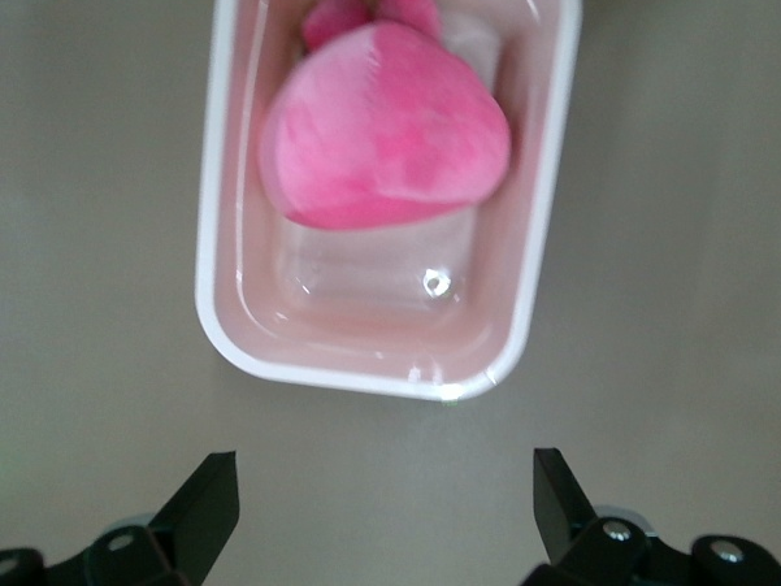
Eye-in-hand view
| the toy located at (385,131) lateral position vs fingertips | Left by 0.010 m |
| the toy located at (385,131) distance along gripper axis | 0.194 m |
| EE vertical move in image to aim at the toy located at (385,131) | Up |
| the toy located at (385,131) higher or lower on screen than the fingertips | Higher |
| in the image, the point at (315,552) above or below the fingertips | Below |
